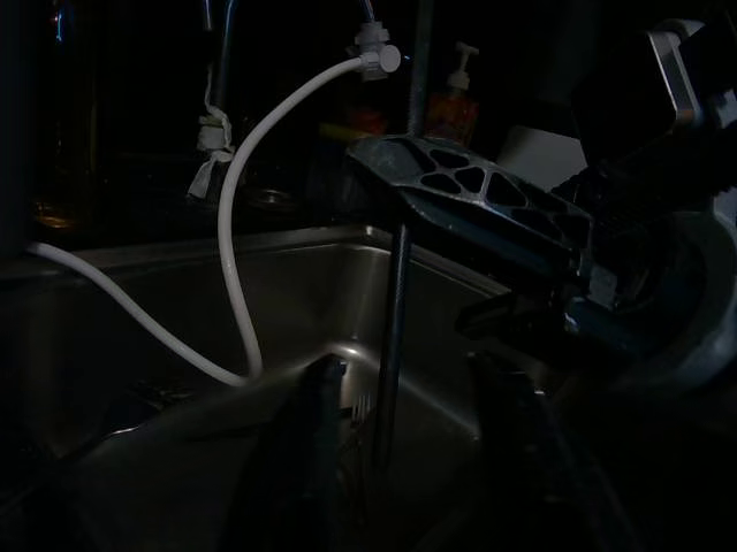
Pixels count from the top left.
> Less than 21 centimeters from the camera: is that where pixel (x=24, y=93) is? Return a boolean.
False
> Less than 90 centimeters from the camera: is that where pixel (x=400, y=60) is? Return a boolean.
True
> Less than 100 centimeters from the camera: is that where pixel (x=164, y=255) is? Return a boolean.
True
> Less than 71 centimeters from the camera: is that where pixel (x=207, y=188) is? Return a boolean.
True
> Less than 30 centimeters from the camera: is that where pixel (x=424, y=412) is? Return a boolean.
False
